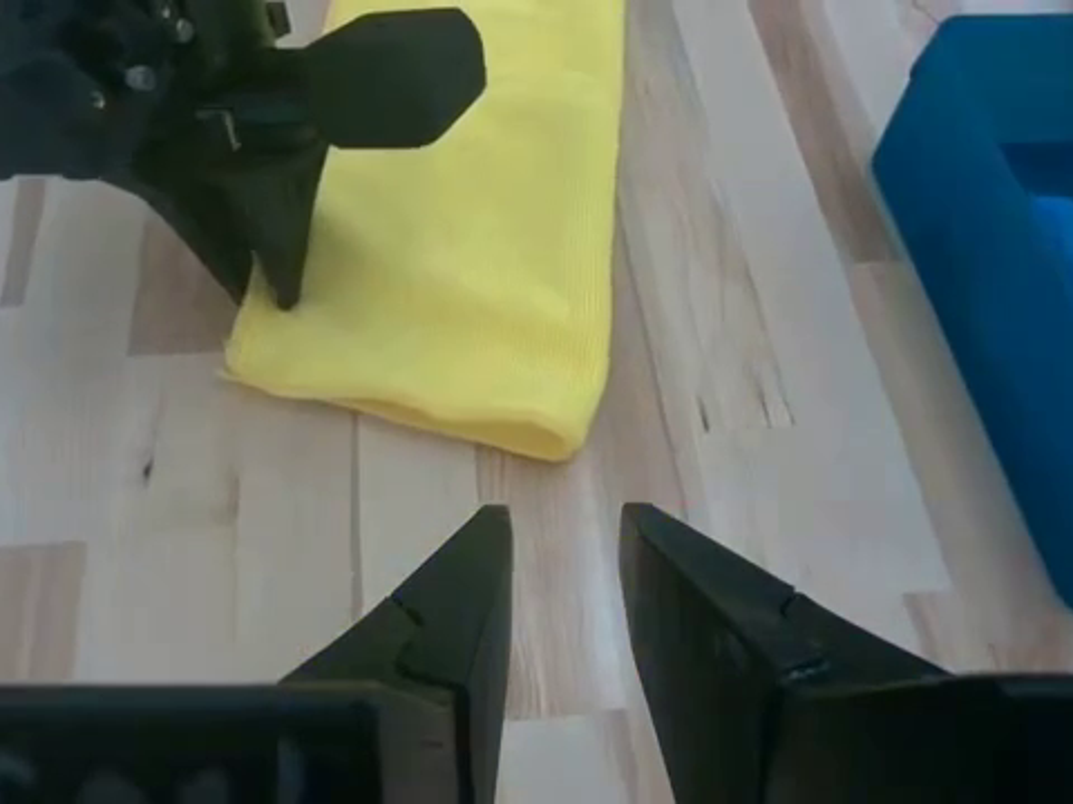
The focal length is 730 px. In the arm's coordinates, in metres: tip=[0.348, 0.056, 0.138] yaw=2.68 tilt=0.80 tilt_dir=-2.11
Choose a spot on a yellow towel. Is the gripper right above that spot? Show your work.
Yellow towel: at (443, 333)
Going straight down, the gripper lands at: (492, 650)
Error right in the image: about -0.021 m
Error up in the image: about 0.123 m
Image right, in the arm's axes = (cos(yaw), sin(yaw)) = (cos(2.68), sin(2.68)) = (-0.895, 0.445)
Image up, in the arm's axes = (-sin(yaw), cos(yaw)) = (-0.445, -0.895)
Move = error right * image right + error up * image up = -0.021 * (-0.895, 0.445) + 0.123 * (-0.445, -0.895) = (-0.036, -0.119) m
New position = tip + move = (0.348, 0.056) + (-0.036, -0.119) = (0.312, -0.063) m
Length of the move = sqrt((-0.036)^2 + (-0.119)^2) = 0.124 m
Lined up (within 0.02 m)? 0.124 >= 0.02, so no
